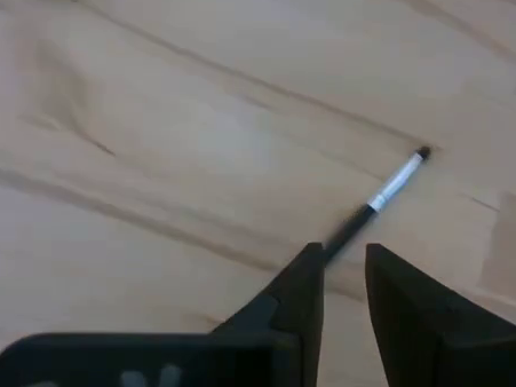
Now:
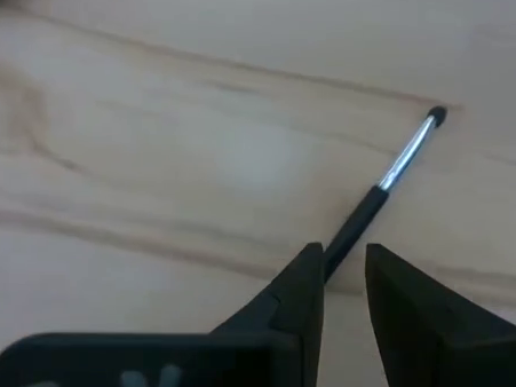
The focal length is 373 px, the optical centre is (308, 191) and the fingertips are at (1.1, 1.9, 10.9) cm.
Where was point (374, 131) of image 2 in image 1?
[370, 158]
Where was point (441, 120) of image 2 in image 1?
[425, 158]
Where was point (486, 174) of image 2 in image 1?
[455, 208]
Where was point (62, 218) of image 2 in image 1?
[87, 192]
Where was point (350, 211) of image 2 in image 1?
[342, 222]
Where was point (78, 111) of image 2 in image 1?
[115, 100]
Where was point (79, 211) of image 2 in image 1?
[103, 188]
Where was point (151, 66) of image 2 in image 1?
[187, 71]
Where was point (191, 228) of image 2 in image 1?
[200, 216]
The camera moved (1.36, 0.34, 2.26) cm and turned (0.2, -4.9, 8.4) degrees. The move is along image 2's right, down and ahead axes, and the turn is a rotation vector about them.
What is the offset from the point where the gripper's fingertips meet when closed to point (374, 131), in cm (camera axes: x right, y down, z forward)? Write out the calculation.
Same point in image 1: (370, 158)
Lens distortion: small
Without the rotation = (370, 158) rotated by (-0.2, 4.9, -8.4) degrees = (398, 148)
Parallax in x = 398 - 374 = 24 px
Pixels from centre = 398 - 308 = 90 px
Depth = (focal length * move right - pixels from centre * move ahead) / parallax = (373 * 1.36 - 90 * 2.26) / 24 = (507.28 - 203.4) / 24 = 303.88 / 24 = 12.7 cm
Right of the camera = (x - centre x) * depth / focal length = (374 - 308) * 12.7 / 373 = 2.2 cm
Down from the camera = (y - centre y) * depth / focal length = (131 - 191) * 12.7 / 373 = -2.0 cm
Offset = (right, down, depth) - fingertips = (2.2, -2.0, 12.7) - (1.1, 1.9, 10.9) = (1.1, -3.9, 1.8) cm
Between the fingers? no
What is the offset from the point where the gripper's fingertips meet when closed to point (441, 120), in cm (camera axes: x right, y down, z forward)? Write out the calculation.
Same point in image 1: (425, 158)
Lens distortion: small
Without the rotation = (425, 158) rotated by (-0.2, 4.9, -8.4) degrees = (455, 139)
Parallax in y = 139 - 120 = 19 px
Pixels from centre = 139 - 191 = -52 px
Depth = (focal length * move down - pixels from centre * move ahead) / parallax = (373 * 0.34 - (-52) * 2.26) / 19 = (126.82 - (-117.52)) / 19 = 244.34 / 19 = 12.9 cm
Right of the camera = (x - centre x) * depth / focal length = (441 - 308) * 12.9 / 373 = 4.6 cm
Down from the camera = (y - centre y) * depth / focal length = (120 - 191) * 12.9 / 373 = -2.5 cm
Offset = (right, down, depth) - fingertips = (4.6, -2.5, 12.9) - (1.1, 1.9, 10.9) = (3.5, -4.4, 2.0) cm
Between the fingers? no
